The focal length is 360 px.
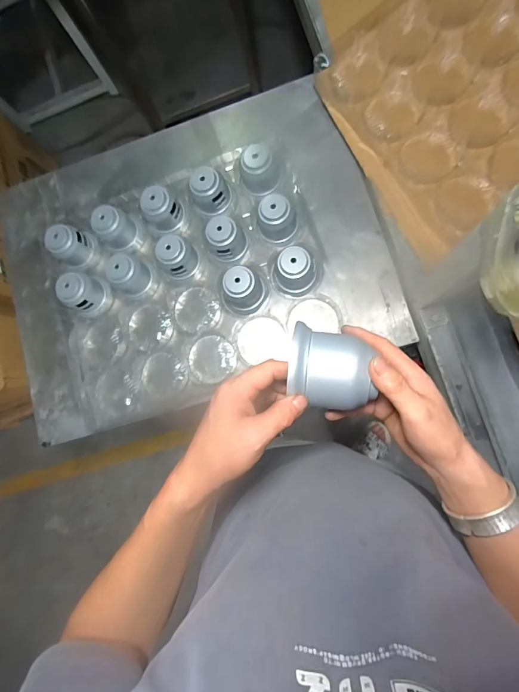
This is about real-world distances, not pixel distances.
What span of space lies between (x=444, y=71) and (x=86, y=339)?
895 mm

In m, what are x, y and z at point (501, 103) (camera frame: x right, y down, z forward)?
(0.440, -0.440, 0.649)

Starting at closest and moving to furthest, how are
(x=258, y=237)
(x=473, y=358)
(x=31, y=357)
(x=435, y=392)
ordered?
(x=435, y=392)
(x=473, y=358)
(x=258, y=237)
(x=31, y=357)

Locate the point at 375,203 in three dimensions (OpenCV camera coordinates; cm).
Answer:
(22.5, -27.6, 69.4)

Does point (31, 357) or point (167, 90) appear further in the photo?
point (167, 90)

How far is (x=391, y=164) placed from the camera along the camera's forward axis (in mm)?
678

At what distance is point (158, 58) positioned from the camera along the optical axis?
193.5cm

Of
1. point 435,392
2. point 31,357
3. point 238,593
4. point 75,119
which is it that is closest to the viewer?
point 238,593

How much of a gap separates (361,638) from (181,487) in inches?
6.60

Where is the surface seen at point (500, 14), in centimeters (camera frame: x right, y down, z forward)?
(44.8, -61.7, 66.5)

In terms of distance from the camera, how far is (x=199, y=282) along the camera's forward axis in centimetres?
75.9

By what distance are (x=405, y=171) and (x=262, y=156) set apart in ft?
0.888

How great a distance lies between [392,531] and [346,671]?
0.142 metres

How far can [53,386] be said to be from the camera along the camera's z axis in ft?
2.590

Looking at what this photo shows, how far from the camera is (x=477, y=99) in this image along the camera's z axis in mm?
667

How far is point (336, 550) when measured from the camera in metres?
0.302

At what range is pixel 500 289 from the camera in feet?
1.108

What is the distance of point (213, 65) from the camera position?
57.71 inches

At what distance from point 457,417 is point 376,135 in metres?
0.548

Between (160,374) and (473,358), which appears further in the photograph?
(160,374)

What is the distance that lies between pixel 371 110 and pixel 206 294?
483 mm

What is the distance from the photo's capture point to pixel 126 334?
2.466ft

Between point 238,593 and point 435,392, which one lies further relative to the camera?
point 435,392
